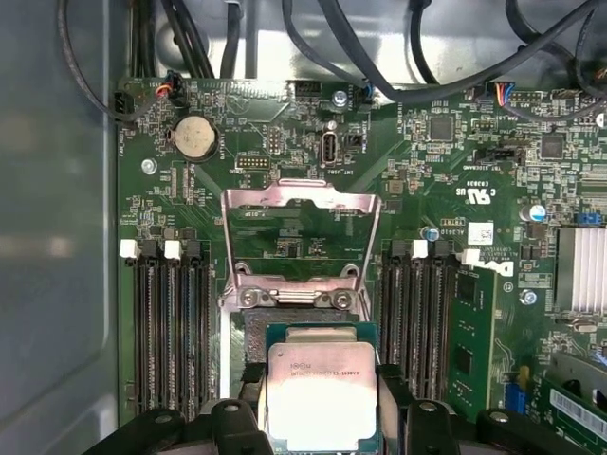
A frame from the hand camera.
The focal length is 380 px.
The distance from the camera to the surface at (59, 18) is 142 millimeters.
Looking through the camera, the cpu cover at (299, 191) is about 188 millimeters away.
Measured point to point, the green motherboard at (446, 199) and the cpu cover at (299, 191) are 75 millimeters apart.
Judging by eye, the green motherboard at (446, 199) is 191 millimeters from the camera.
